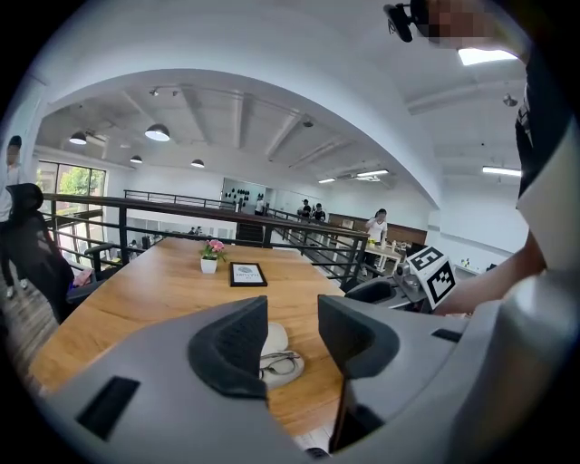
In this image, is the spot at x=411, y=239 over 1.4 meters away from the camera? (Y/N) Y.
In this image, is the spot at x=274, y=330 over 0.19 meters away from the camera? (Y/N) Y.
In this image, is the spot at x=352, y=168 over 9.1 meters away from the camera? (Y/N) N.
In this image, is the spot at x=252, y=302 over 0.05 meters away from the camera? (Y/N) Y.
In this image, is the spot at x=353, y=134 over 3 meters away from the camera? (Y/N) N.
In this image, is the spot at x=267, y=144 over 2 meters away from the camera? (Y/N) Y.
